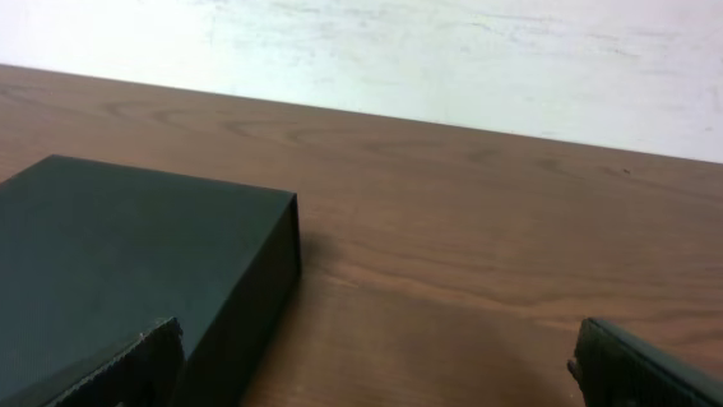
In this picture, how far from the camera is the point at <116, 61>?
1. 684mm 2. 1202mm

1

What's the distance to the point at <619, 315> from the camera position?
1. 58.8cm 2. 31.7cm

2

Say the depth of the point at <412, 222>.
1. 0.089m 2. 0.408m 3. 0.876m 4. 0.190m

2

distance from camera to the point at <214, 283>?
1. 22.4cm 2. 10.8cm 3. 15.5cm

1

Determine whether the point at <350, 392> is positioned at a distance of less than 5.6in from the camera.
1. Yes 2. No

2

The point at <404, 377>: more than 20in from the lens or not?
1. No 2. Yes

1

